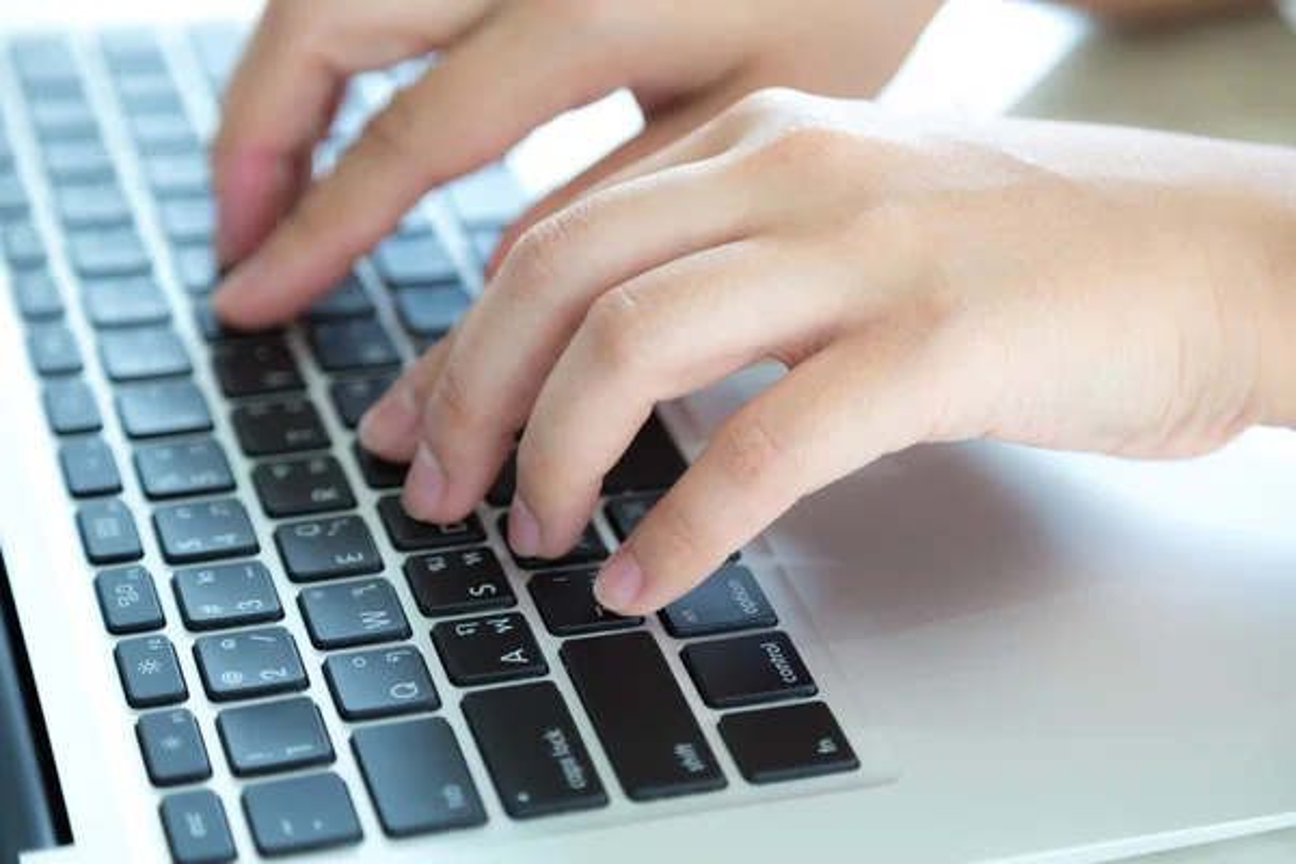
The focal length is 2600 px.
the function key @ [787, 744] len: 16 millimeters.
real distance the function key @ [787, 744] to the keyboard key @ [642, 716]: 18 millimeters.
